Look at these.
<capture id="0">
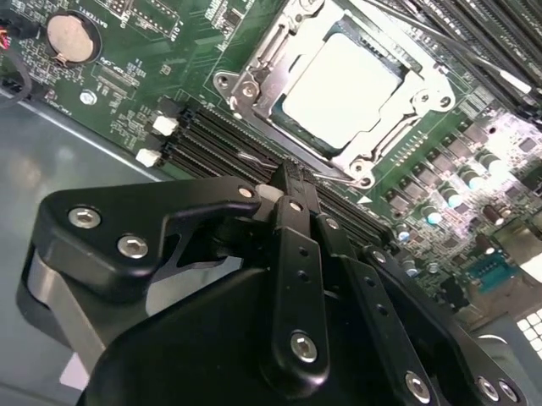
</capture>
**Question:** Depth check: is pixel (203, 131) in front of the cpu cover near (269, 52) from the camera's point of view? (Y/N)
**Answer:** N

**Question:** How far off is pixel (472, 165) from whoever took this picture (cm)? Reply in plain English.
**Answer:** It's about 18.2 cm away.

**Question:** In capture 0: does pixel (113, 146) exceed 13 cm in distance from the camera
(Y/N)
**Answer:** Y

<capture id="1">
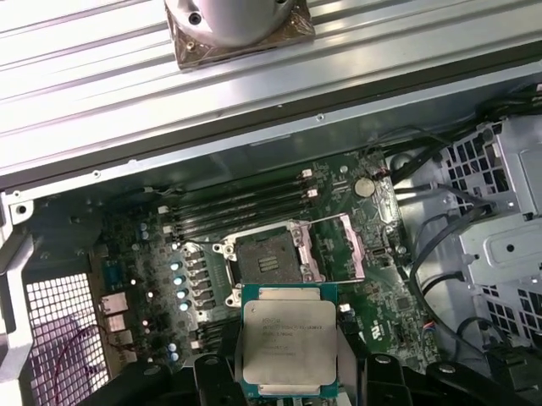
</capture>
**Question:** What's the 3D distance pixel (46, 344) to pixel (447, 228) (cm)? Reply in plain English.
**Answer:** approx 32.0 cm

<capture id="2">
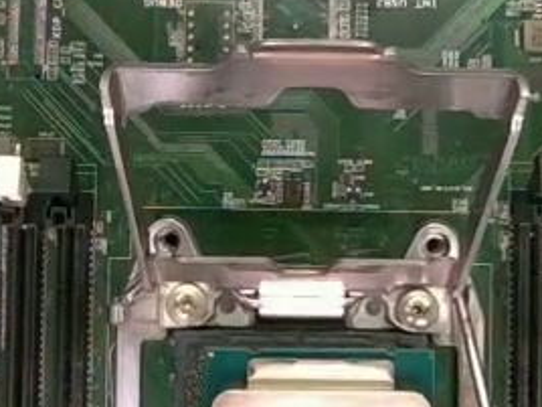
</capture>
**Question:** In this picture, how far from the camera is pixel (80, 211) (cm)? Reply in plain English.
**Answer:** It's 16.7 cm away.

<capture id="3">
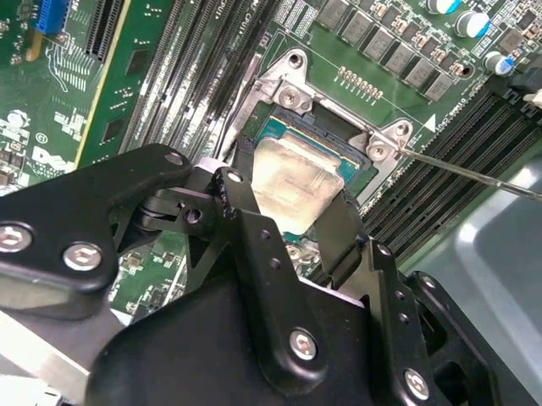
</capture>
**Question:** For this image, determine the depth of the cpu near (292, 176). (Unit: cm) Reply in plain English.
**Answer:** It's roughly 14.5 cm from the lens.

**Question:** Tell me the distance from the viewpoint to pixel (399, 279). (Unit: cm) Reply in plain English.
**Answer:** Maybe 11.3 cm.

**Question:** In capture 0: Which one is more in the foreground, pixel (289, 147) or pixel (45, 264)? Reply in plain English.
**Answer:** Pixel (45, 264) is nearer the lens.

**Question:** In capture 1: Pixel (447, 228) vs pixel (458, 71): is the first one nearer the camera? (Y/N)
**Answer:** N

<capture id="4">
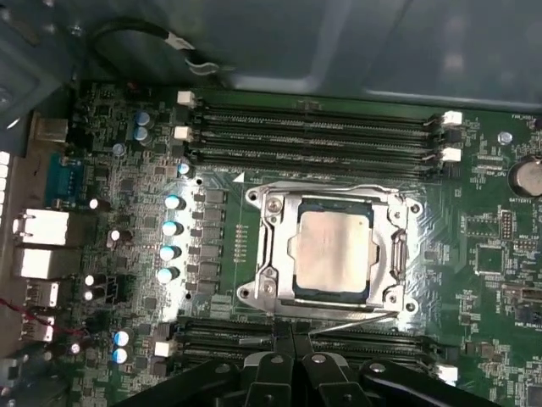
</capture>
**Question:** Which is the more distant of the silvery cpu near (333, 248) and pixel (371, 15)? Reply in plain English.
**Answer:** The silvery cpu near (333, 248) is the more distant one.

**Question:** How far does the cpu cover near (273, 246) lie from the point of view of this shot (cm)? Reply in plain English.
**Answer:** Looks like 18.8 cm.

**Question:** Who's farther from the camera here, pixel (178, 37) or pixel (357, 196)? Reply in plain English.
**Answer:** Looks like pixel (357, 196).

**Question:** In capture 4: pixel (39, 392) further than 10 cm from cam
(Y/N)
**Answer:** Y

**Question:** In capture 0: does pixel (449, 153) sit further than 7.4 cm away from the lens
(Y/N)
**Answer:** Y

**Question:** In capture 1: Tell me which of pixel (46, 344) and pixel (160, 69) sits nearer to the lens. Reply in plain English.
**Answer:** Pixel (46, 344), by the look of it.

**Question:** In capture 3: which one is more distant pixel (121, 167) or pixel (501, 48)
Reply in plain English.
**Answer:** That would be pixel (501, 48).

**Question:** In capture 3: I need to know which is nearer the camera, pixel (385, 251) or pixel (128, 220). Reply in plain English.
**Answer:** That's pixel (128, 220).

